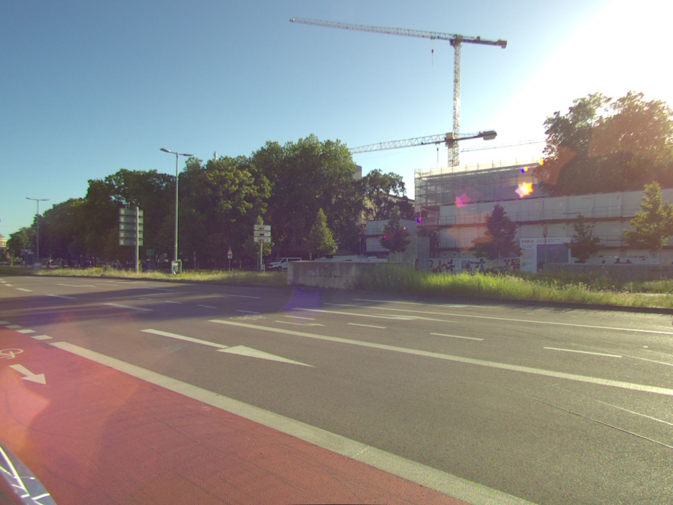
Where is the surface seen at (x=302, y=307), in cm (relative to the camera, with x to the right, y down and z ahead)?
(-99, 156, 1228)

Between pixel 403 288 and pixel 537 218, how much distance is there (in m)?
37.9

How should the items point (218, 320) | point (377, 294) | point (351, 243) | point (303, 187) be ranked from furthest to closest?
point (351, 243), point (303, 187), point (377, 294), point (218, 320)

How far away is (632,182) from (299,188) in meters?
49.0

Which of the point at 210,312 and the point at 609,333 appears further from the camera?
the point at 210,312

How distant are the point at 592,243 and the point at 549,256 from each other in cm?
490

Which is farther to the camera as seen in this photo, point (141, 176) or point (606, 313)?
point (141, 176)

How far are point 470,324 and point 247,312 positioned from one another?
5818 millimetres

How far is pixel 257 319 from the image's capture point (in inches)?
396

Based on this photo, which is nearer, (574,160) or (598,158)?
(598,158)

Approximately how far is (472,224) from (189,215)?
38.9 m

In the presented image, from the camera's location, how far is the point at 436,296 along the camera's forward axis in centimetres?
1381

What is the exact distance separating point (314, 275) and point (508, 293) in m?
8.06

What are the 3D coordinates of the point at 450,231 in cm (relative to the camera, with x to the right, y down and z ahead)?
(1448, -257, 5324)

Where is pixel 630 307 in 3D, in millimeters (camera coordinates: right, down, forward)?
(7302, 1323, 10359)

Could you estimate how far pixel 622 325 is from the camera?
8.35 m

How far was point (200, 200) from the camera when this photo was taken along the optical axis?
201 feet

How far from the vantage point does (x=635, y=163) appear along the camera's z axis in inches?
1959

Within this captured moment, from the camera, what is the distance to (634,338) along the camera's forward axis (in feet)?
23.1

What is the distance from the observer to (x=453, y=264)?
168 feet

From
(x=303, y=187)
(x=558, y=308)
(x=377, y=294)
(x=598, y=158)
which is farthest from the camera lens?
(x=303, y=187)

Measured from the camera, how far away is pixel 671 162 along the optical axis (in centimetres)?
4519

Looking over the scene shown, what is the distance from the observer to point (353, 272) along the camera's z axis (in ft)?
54.0
